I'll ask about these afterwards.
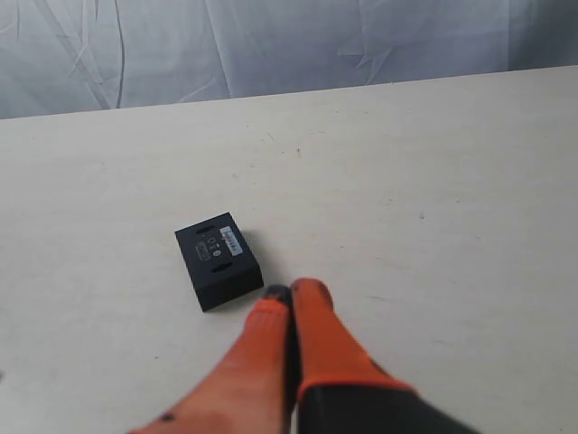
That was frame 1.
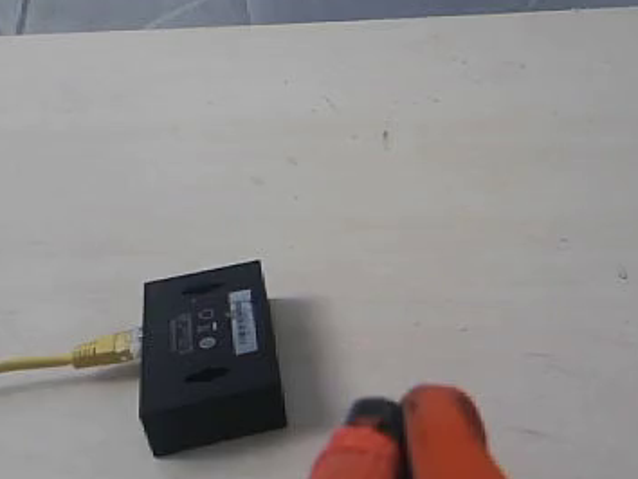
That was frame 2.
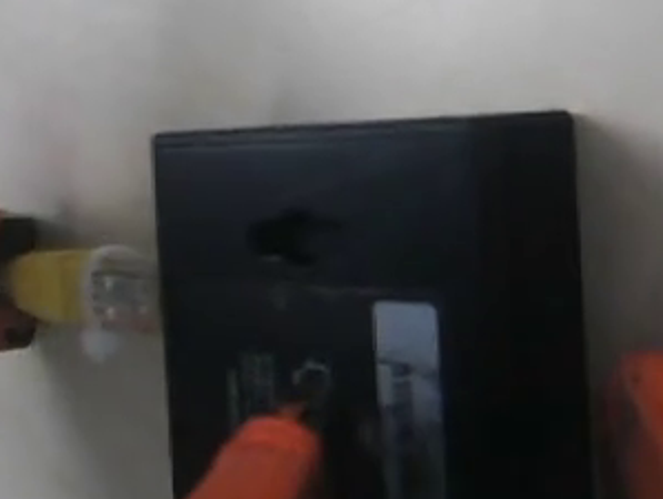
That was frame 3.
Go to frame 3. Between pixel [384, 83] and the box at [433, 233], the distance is 1.5 in.
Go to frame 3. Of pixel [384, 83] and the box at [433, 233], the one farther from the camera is pixel [384, 83].
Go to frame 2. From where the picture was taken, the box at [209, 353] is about 14.4 in away.
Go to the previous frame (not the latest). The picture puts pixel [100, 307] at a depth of 17.3 in.
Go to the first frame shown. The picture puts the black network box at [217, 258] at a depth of 14.5 in.
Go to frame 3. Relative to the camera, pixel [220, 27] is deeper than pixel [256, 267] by 1.3 in.
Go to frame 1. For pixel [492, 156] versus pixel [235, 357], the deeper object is pixel [492, 156].
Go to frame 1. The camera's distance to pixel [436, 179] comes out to 17.9 in.
